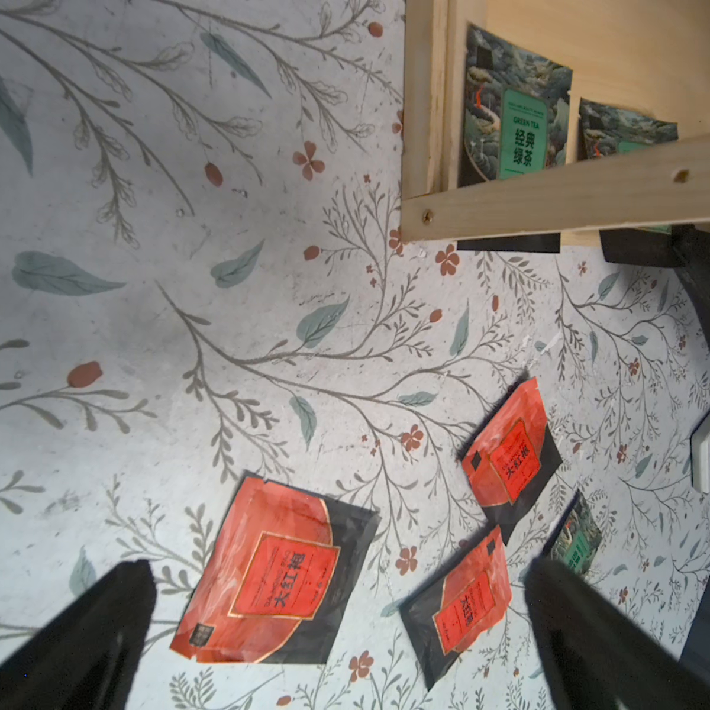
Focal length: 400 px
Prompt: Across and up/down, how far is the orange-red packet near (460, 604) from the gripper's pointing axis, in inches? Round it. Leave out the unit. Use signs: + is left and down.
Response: (-3, 7)

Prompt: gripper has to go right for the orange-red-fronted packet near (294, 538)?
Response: Nope.

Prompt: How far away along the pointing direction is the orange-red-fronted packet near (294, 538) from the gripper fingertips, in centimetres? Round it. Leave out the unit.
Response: 7

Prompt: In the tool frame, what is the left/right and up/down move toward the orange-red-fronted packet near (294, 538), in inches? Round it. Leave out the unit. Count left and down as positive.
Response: (1, 3)

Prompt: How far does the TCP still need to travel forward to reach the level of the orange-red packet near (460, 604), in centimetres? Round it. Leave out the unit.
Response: 10

